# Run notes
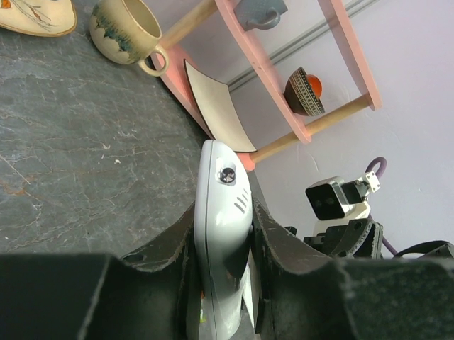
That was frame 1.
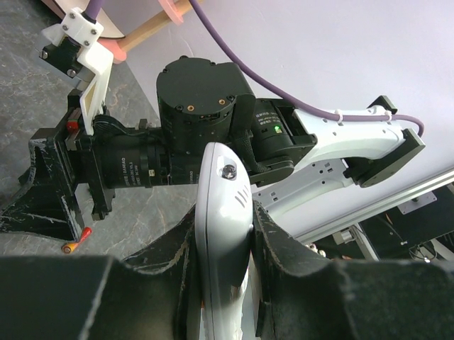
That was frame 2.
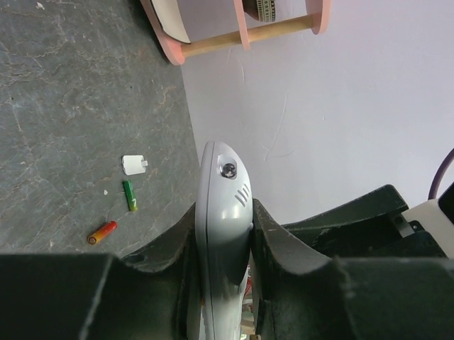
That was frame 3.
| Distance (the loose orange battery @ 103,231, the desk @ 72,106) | 13.9 centimetres |
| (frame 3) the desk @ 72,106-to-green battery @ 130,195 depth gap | 7.8 centimetres |
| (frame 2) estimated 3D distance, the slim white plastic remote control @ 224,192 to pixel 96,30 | 17.3 centimetres |
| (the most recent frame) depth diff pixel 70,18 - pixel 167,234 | 22.2 centimetres |
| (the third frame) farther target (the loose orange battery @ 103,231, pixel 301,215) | pixel 301,215 |
